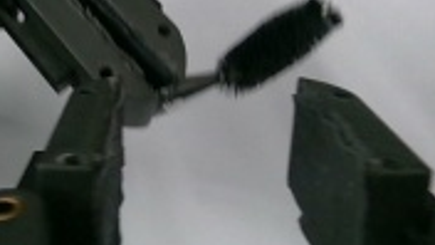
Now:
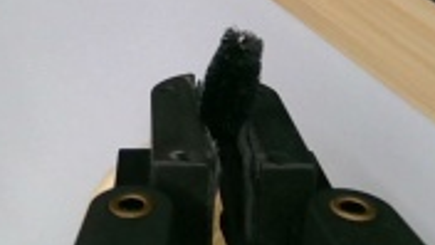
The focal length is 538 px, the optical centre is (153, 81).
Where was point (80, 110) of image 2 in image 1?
out of view
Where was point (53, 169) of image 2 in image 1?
out of view
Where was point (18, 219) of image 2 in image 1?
[356, 20]
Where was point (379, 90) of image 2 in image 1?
out of view
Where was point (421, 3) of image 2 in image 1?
out of view
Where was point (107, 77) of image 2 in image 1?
out of view
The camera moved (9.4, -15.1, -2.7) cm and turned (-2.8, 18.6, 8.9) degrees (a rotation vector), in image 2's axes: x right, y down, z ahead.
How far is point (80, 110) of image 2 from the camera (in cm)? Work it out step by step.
Same point in image 1: out of view, so can't triangulate
Depth ~ 39.4 cm
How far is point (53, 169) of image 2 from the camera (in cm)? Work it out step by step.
Same point in image 1: out of view, so can't triangulate
Depth ~ 37.0 cm
